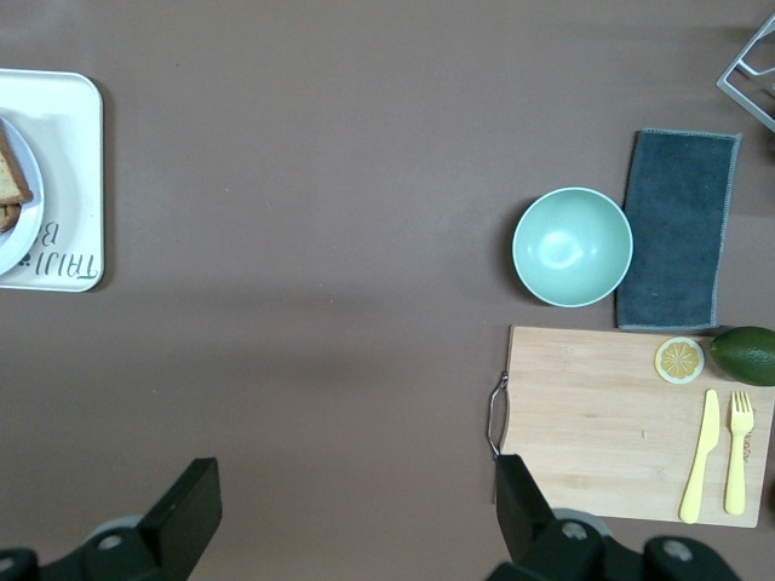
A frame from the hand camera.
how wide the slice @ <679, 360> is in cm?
6cm
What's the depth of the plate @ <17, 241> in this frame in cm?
59cm
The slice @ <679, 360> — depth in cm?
57cm
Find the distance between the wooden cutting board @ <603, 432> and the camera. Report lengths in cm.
58cm
